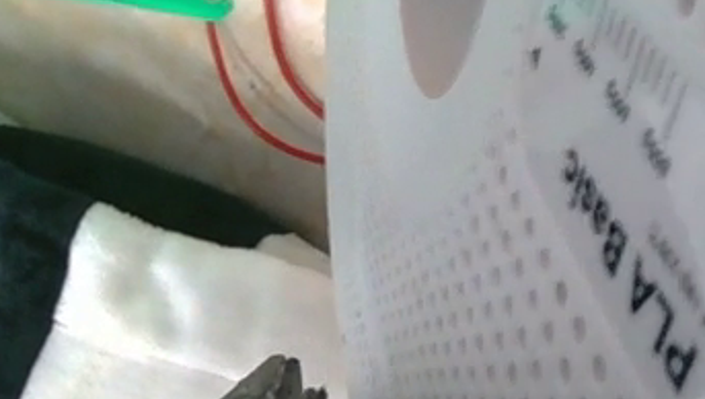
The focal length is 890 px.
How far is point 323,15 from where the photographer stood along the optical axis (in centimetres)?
31.5

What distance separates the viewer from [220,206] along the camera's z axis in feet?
1.289

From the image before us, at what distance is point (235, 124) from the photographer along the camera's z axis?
0.382 meters

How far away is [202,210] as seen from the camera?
1.262 ft

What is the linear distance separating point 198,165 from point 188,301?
0.381 ft

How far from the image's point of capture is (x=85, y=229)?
325 mm

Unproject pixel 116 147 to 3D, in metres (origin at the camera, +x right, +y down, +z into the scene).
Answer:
(-0.112, -0.025, 0.438)

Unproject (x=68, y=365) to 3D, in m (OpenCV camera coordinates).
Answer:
(-0.098, 0.058, 0.318)

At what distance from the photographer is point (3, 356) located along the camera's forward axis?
325 millimetres

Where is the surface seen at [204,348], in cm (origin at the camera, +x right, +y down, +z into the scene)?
(-4.9, 5.1, 30.4)

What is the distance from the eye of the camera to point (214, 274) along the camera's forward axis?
0.314 m

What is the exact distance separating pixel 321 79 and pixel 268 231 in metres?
0.077

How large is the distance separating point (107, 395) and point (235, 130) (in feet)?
0.416

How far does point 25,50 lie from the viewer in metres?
0.418

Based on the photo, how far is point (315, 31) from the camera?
0.321 metres

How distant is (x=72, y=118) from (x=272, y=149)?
0.379ft
